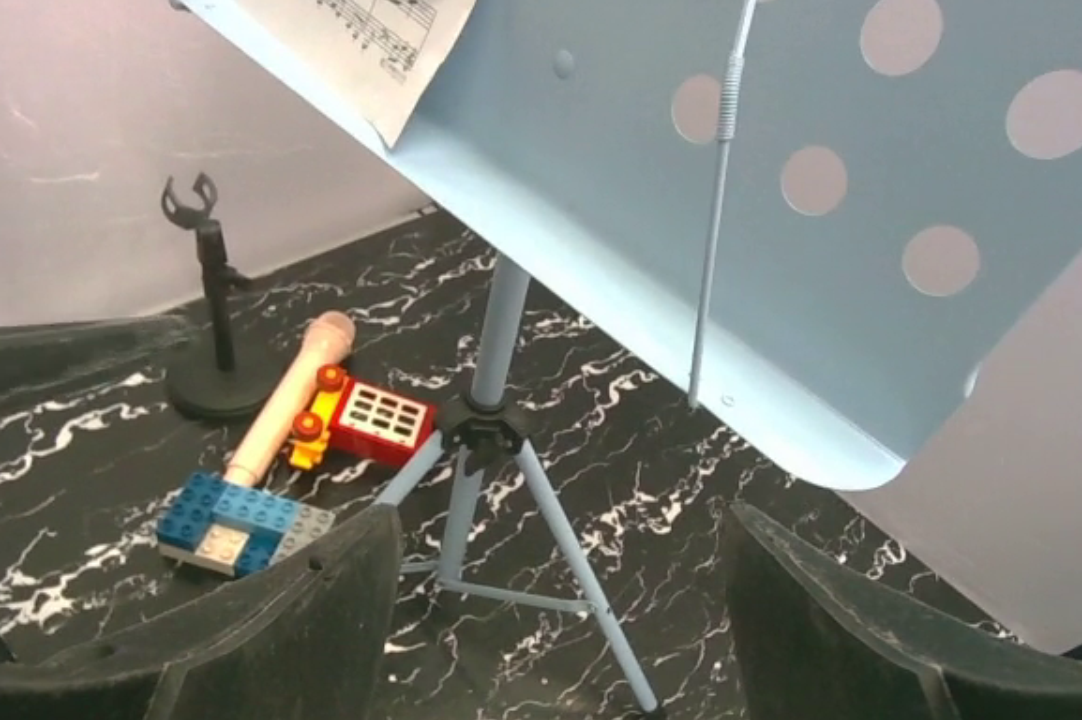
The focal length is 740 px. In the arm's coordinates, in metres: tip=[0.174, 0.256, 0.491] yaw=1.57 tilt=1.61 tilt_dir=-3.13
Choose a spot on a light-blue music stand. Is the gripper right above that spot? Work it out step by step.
Light-blue music stand: at (946, 134)
Going straight down, the gripper lands: below the picture
Error right in the picture ~ 0.092 m
Error up in the picture ~ 0.100 m
Picture right, in the arm's axes = (cos(yaw), sin(yaw)) = (cos(1.57), sin(1.57)) = (0.001, 1.000)
Picture up, in the arm's axes = (-sin(yaw), cos(yaw)) = (-1.000, 0.001)
Move = error right * picture right + error up * picture up = 0.092 * (0.001, 1.000) + 0.100 * (-1.000, 0.001) = (-0.100, 0.092) m
New position = tip + move = (0.174, 0.256) + (-0.100, 0.092) = (0.074, 0.348) m
Length of the move = sqrt((-0.100)**2 + 0.092**2) = 0.136 m
Lined up (within 0.02 m)? 0.136 >= 0.02, so no
